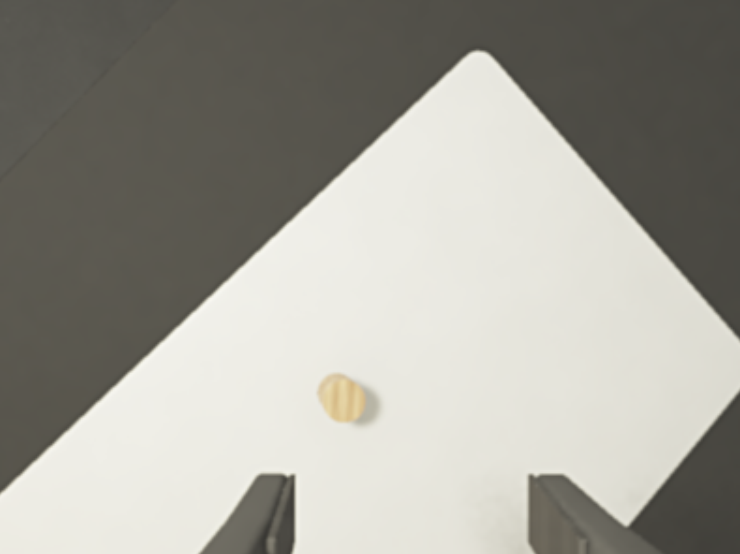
How much farther from the viewer is pixel 733,547 than pixel 207,451?
1: 2.2 inches
2: 1.4 inches
3: 0.9 inches
4: 3.5 inches
4
How much farther from the viewer is pixel 527,92 than pixel 193,463?
1: 2.5 inches
2: 1.4 inches
3: 0.8 inches
1
Checking: how far is the cylinder at 341,397 from my camera right now?
1: 1.4 inches
2: 14.8 inches
3: 3.1 inches
4: 6.8 inches
2
